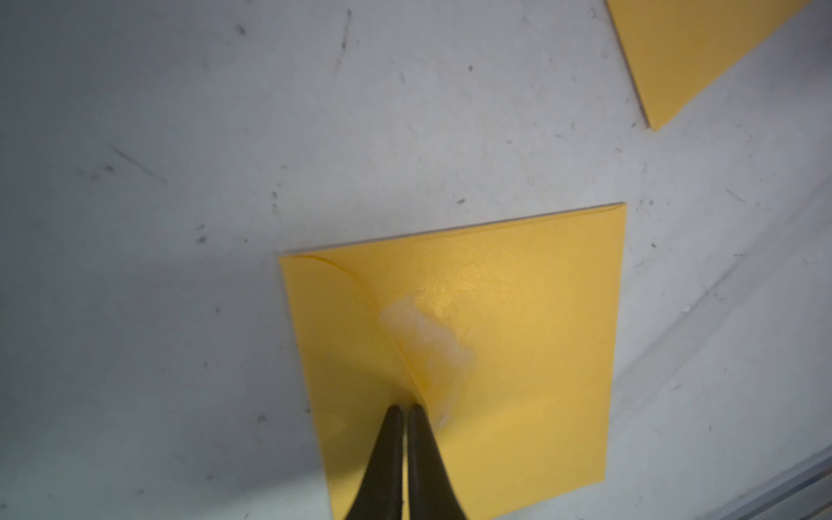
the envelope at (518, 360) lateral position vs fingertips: 35 mm right.
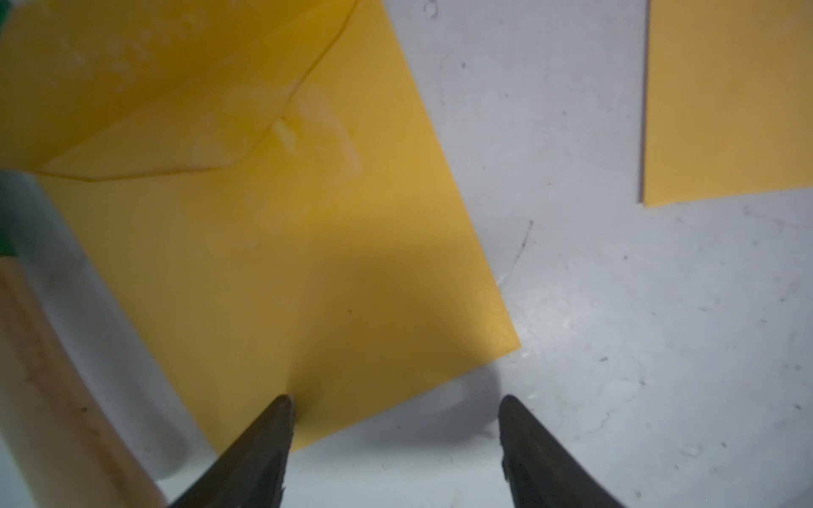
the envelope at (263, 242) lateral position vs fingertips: 42 mm left.
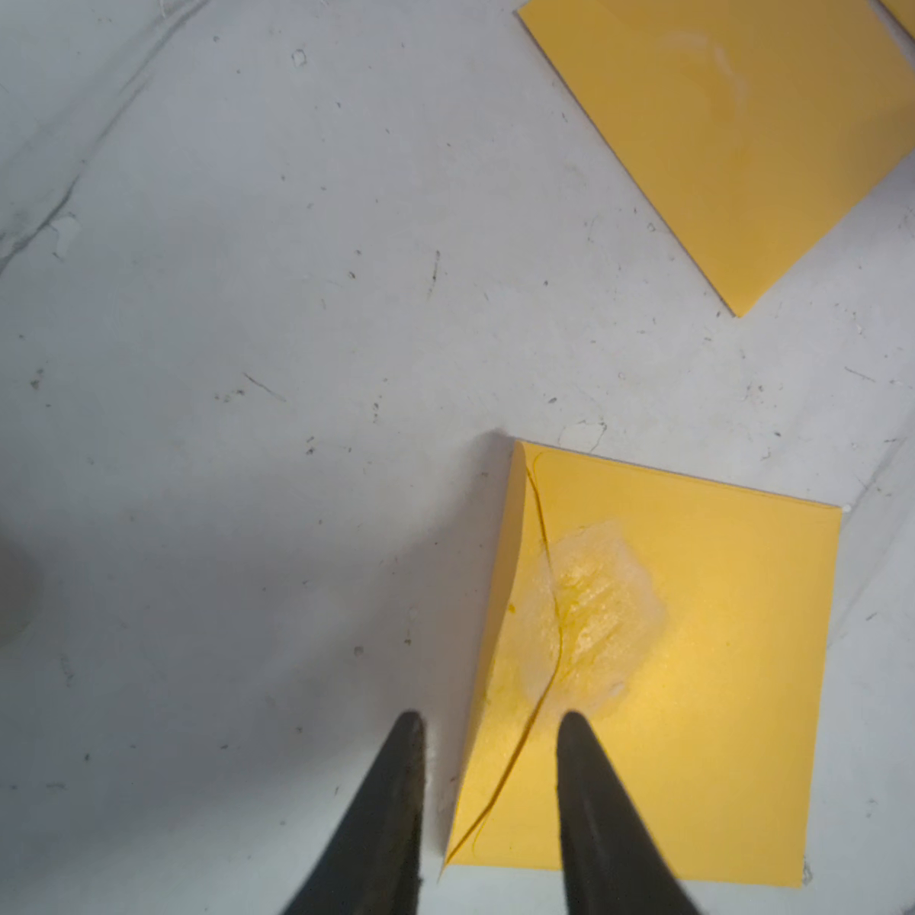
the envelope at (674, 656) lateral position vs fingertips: 53 mm right.
